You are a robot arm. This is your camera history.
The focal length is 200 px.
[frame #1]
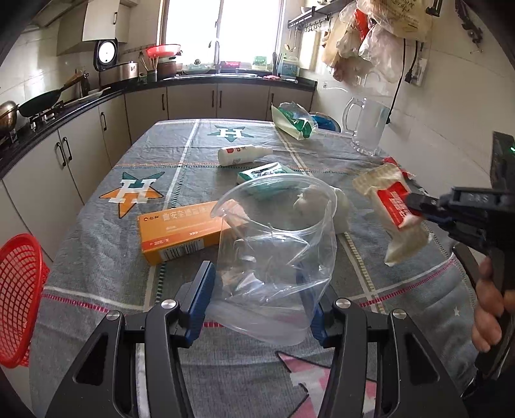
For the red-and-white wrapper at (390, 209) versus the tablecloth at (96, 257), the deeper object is the red-and-white wrapper.
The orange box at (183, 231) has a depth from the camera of 17 cm.
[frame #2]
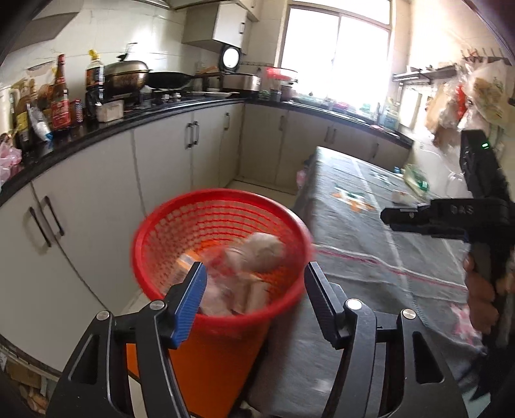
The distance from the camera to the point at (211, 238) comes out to 31 cm.
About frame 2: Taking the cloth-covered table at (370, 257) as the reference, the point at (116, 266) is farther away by 39 cm.
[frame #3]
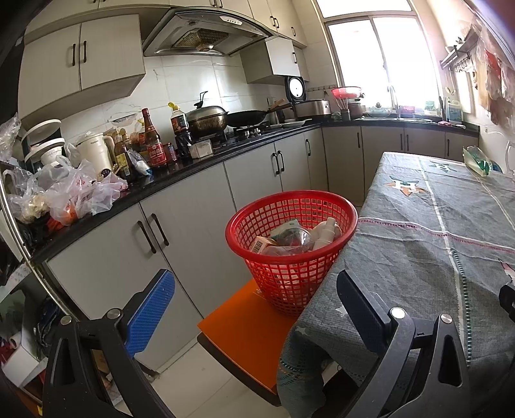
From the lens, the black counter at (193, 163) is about 70 cm away.
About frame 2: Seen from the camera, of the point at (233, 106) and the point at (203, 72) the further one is the point at (233, 106).
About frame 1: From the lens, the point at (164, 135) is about 40 cm away.
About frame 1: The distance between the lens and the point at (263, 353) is 12 cm.
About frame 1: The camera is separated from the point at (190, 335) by 6 cm.
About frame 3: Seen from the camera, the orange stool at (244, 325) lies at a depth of 33 cm.
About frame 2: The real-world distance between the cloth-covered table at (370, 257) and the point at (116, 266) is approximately 82 cm.
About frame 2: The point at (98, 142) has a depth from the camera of 41 cm.
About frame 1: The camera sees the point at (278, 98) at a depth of 126 cm.
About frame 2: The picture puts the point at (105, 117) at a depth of 44 cm.
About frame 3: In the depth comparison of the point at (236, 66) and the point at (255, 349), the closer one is the point at (255, 349).
